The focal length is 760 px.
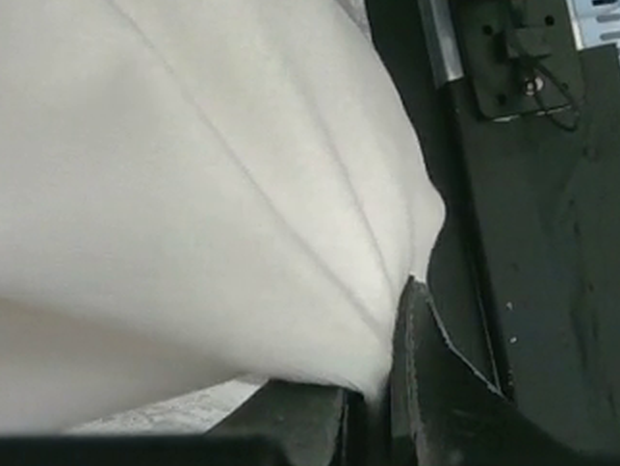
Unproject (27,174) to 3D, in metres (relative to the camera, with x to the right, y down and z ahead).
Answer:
(-0.039, -0.008, 0.110)

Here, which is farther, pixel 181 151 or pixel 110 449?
pixel 181 151

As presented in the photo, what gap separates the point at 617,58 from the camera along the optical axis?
1.427ft

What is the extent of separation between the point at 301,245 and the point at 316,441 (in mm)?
34

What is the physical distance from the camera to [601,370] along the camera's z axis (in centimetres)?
43.4

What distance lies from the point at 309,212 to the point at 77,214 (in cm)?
3.2

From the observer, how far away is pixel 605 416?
1.424 ft

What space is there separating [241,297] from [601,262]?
37.6cm

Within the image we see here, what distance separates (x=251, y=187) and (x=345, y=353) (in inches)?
1.01

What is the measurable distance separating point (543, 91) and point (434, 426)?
0.377 m

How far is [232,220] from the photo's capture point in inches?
4.08

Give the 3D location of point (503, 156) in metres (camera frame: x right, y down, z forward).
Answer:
(0.111, -0.044, 0.424)

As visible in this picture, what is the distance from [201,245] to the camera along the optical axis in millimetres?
105

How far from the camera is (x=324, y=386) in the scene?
94mm

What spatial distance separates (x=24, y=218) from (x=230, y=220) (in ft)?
0.096

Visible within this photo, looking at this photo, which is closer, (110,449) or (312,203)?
(110,449)

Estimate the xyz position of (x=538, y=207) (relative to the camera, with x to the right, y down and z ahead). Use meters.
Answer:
(0.132, -0.015, 0.427)

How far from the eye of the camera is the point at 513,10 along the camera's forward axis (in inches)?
16.30

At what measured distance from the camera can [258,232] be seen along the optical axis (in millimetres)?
104

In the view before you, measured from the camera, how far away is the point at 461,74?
0.421 metres
